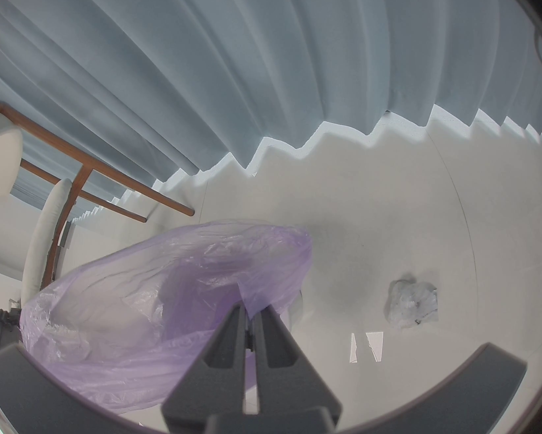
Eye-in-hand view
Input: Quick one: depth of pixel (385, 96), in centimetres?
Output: roughly 37.3 centimetres
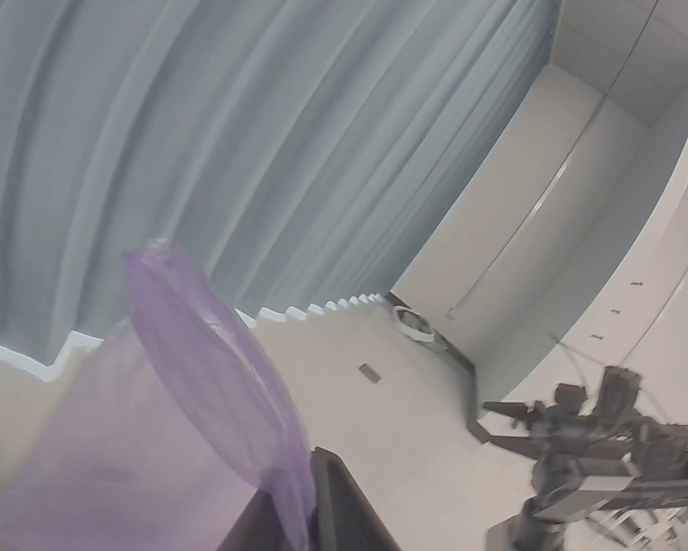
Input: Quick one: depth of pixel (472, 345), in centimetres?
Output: roughly 264.9 centimetres
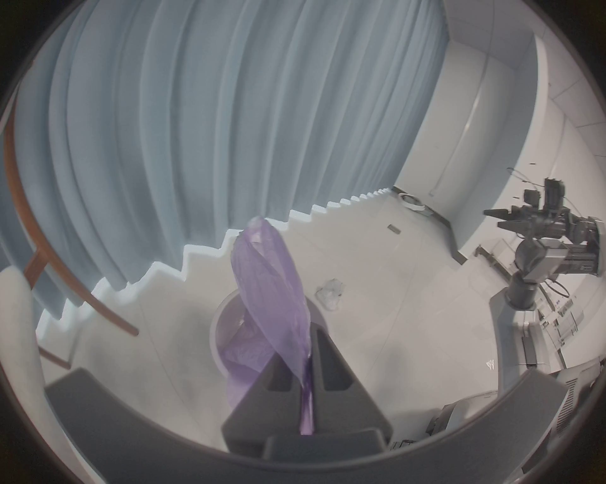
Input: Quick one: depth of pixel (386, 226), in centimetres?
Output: roughly 130.4 centimetres
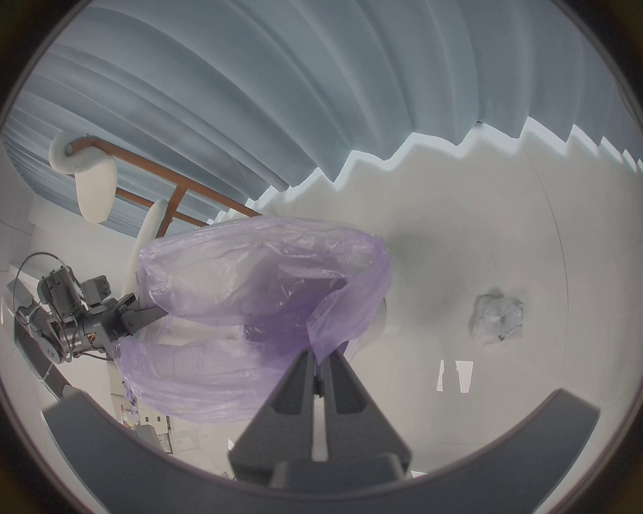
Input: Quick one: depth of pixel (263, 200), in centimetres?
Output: roughly 81.6 centimetres
